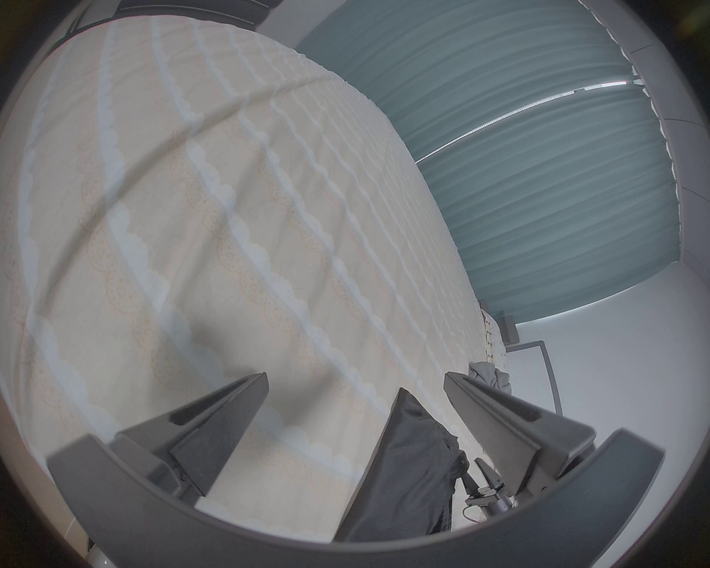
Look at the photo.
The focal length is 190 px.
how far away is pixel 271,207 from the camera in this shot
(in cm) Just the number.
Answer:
15.8
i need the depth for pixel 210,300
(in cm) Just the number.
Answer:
10.5
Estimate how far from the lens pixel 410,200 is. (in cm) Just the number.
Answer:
54.3
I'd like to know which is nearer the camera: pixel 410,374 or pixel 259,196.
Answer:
pixel 259,196
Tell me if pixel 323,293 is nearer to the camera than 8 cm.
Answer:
no
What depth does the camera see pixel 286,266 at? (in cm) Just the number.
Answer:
15.7
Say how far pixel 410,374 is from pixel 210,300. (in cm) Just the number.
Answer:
26.1
